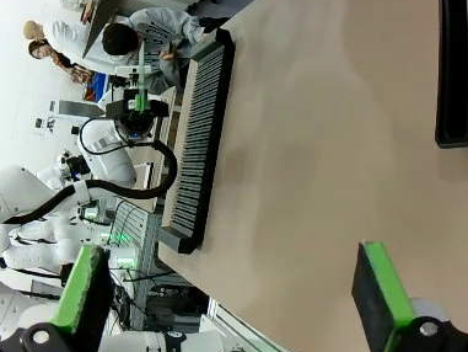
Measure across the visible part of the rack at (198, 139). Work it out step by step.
Physical span ≈ 47.6 cm
Opposite edges: (179, 252), (216, 30)
Span in pixels = sqrt((216 - 179)^2 + (252 - 30)^2) = 225 px
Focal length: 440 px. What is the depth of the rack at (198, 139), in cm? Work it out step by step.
Distance from the camera = focal length * physical span / span in pixels = 440 * 47.6 / 225 = 93.1 cm
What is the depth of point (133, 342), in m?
0.919
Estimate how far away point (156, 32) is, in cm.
269.4
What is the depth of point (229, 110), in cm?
89.7
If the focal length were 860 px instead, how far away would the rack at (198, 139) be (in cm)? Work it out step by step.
Distance from the camera = focal length * physical span / span in pixels = 860 * 47.6 / 225 = 181.9 cm
